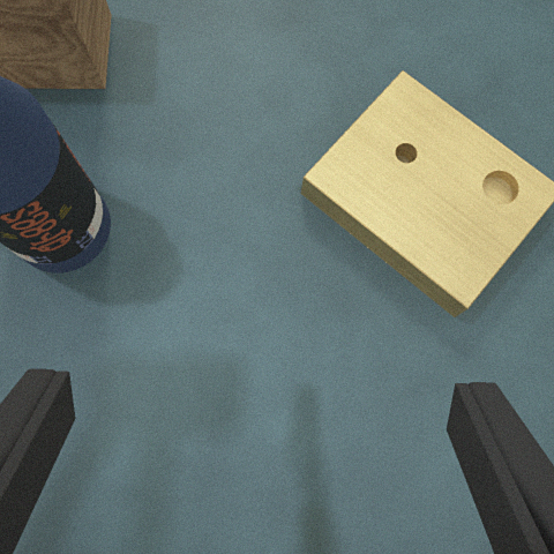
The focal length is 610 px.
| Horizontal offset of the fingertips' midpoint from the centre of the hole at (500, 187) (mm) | 143 millimeters |
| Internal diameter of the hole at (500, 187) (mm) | 16 millimeters |
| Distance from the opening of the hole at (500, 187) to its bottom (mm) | 7 millimeters |
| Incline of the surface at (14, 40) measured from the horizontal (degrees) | 90 degrees |
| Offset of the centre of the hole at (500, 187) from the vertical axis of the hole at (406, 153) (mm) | 43 millimeters |
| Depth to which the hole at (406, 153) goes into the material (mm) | 13 millimeters |
